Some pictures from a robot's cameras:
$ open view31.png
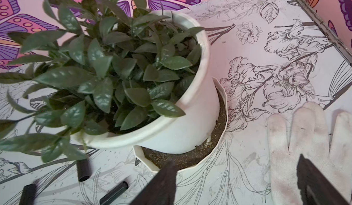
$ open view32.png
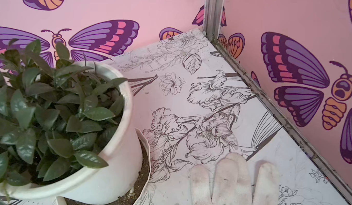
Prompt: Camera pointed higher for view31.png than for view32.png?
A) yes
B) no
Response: B

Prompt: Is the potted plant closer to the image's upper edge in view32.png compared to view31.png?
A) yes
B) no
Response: B

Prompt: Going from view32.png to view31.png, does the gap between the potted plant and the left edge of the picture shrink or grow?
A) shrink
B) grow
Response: B

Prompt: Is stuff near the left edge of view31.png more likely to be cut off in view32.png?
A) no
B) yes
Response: B

